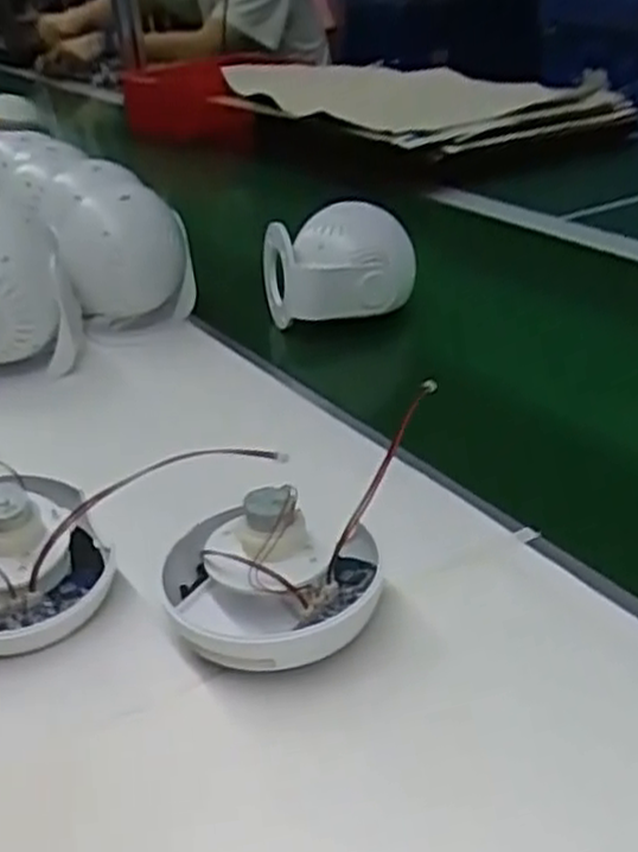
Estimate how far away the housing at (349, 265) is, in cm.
75.6
